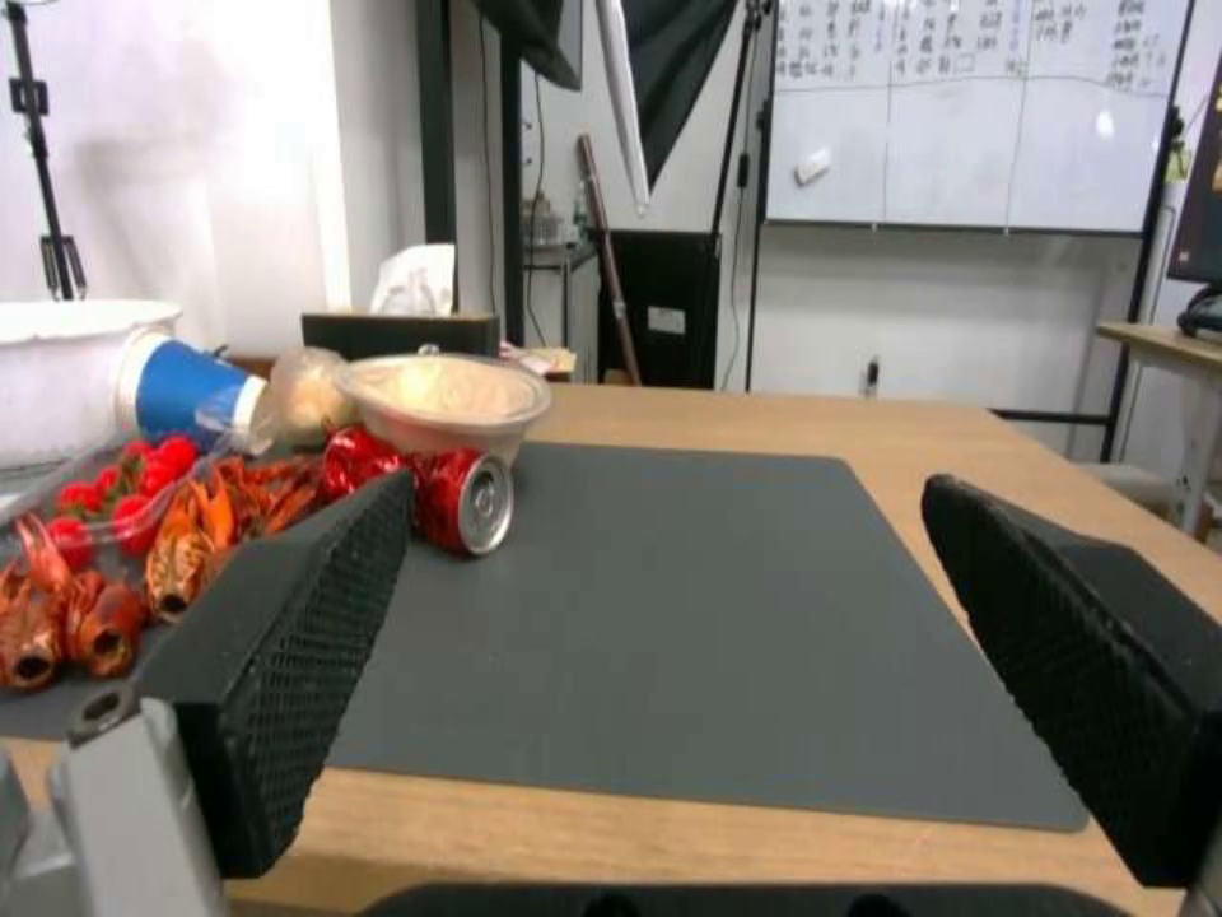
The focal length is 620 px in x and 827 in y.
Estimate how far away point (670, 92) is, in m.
1.290
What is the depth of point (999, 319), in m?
2.796
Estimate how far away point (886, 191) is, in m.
2.416
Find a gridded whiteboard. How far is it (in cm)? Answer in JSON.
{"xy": [968, 115], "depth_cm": 232.8}
